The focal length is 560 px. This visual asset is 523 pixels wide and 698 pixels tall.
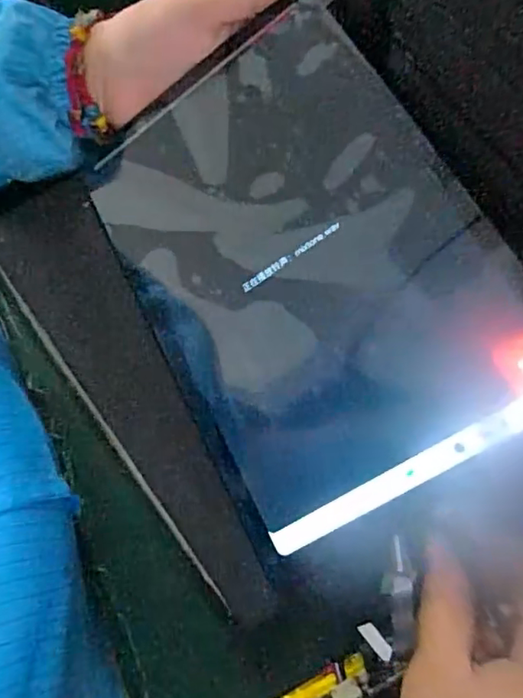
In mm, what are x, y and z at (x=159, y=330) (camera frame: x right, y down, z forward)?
(-50, -9, 274)

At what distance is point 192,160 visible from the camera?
284 millimetres

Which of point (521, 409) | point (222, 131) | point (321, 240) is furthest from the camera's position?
point (222, 131)

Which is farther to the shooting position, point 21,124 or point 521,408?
point 21,124

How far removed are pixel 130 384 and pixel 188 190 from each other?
0.10 metres

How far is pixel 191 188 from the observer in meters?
0.28

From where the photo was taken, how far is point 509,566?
188 mm

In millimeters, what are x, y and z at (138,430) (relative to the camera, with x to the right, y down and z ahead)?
(-59, 38, 266)

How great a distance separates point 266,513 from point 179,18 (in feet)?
0.79

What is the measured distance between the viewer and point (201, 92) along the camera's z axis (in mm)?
292

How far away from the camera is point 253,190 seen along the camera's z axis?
27.3cm

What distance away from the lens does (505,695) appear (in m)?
0.17

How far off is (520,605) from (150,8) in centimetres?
30.3

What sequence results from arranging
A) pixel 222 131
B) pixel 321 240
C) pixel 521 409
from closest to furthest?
pixel 521 409 → pixel 321 240 → pixel 222 131

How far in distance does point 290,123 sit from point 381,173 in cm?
5.4

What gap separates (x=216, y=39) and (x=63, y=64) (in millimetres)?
80

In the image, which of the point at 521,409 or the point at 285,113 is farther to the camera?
the point at 285,113

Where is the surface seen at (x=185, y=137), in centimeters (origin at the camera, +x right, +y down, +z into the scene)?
(-3.9, -10.9, 28.8)

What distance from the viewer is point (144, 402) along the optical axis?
26.9cm

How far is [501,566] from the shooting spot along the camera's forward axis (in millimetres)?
189

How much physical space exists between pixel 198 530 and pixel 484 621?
12.4 cm

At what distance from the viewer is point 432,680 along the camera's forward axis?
18.2 cm
